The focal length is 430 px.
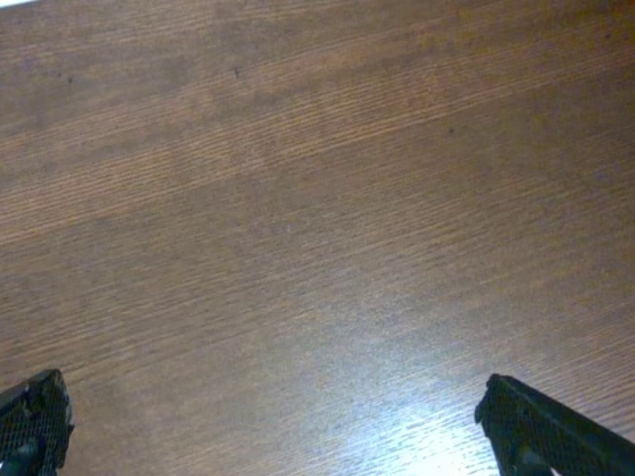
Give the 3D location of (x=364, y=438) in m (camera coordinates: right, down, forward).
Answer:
(0.032, 0.141, 0.306)

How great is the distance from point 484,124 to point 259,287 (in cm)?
21.3

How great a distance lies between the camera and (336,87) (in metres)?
0.317

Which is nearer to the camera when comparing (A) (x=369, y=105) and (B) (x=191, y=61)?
(B) (x=191, y=61)

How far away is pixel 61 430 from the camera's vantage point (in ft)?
0.286

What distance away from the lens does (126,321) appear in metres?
0.271

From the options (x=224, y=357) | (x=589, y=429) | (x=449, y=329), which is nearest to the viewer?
(x=589, y=429)

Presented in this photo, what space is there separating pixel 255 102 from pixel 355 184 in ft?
0.302

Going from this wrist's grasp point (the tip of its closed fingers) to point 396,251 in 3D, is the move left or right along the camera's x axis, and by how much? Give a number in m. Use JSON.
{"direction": "right", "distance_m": 0.066}

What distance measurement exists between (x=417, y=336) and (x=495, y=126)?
0.173 meters

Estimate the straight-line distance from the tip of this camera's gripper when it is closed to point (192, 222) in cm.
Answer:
21.0

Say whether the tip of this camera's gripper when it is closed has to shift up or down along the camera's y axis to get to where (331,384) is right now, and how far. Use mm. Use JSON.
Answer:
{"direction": "down", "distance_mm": 68}

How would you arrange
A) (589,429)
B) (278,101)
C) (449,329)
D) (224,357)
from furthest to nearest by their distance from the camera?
(449,329), (278,101), (224,357), (589,429)

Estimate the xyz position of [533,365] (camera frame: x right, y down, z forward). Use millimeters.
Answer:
(163, 97, 341)

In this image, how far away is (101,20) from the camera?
0.914 ft

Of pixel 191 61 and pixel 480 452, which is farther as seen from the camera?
pixel 480 452

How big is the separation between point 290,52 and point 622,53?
0.280 m

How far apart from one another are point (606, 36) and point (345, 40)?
22.4 cm

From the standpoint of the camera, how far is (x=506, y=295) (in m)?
0.339

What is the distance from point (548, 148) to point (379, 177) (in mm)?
144

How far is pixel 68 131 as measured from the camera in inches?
10.59

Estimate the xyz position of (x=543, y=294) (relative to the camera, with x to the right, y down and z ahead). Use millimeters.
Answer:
(172, 43, 346)

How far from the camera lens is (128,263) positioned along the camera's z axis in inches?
10.78

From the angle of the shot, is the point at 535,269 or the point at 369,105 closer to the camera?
the point at 369,105

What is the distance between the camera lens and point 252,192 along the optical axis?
297 mm

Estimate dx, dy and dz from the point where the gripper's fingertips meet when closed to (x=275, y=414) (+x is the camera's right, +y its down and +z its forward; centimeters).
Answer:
(-1.9, 8.6, 19.7)

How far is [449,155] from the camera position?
33.5 cm
